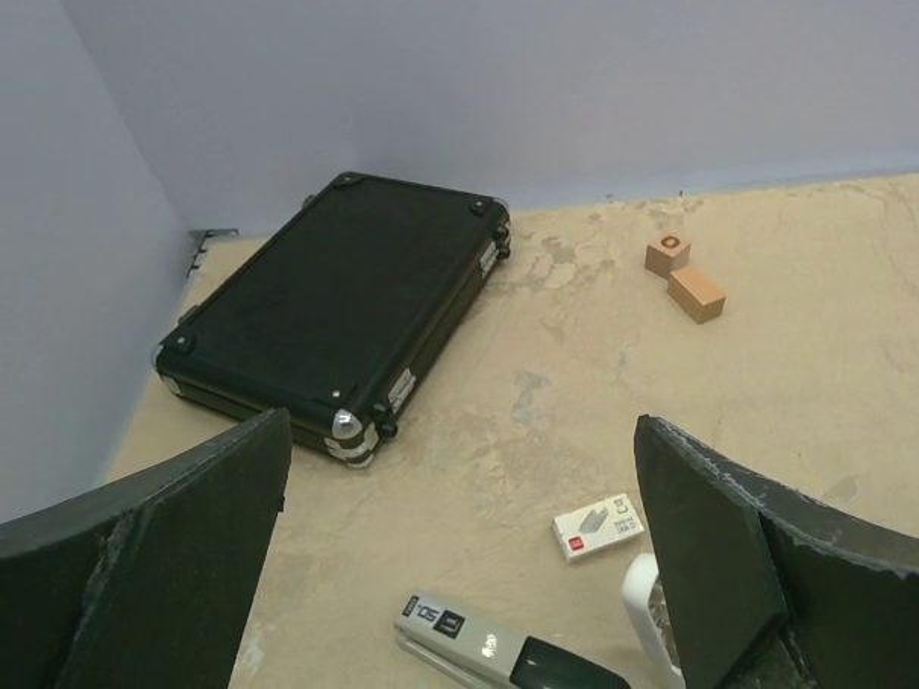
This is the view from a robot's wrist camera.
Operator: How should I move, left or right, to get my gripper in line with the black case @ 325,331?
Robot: Left
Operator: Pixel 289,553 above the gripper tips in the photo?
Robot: No
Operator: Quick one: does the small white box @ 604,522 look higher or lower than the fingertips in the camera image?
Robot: Lower
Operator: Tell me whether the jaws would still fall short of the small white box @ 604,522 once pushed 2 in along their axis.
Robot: Yes
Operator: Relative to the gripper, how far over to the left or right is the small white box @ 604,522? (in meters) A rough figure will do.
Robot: Right by 0.08 m
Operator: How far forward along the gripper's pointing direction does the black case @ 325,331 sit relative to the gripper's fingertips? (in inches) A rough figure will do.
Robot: Approximately 9 in
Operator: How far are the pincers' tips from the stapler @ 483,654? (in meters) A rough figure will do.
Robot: Approximately 0.23 m
